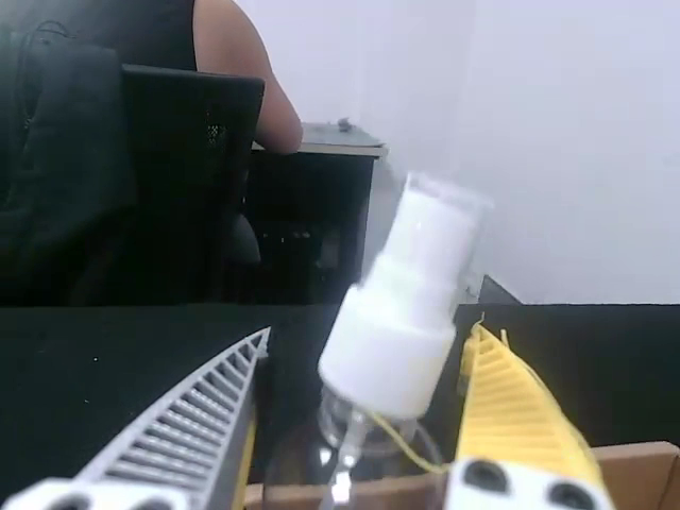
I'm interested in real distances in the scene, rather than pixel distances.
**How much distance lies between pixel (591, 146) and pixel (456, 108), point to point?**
57.6cm or so.

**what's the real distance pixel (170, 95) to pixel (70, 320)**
28.1cm

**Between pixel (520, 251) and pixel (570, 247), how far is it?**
Just about 16.9cm.

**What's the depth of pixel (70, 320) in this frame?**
Depth: 33.4cm.

